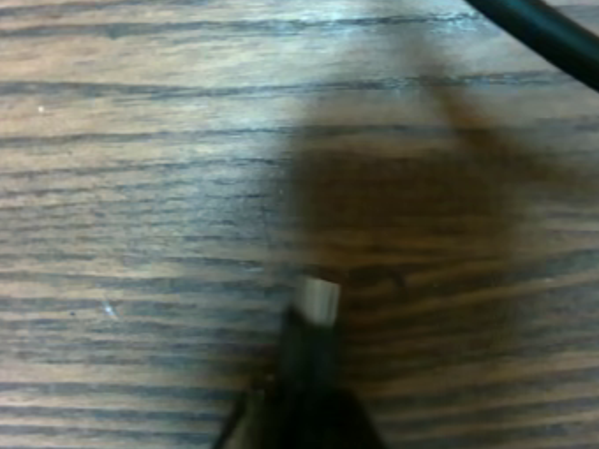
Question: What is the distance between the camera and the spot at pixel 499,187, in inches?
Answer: 3.5 inches

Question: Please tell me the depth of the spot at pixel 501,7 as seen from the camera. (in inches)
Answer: 3.3 inches

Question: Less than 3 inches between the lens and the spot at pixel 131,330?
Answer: no

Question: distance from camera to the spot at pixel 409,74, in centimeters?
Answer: 8.9 centimeters

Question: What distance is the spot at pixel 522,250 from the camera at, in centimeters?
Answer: 9.0 centimeters

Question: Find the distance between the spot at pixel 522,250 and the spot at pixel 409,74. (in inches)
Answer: 1.3 inches

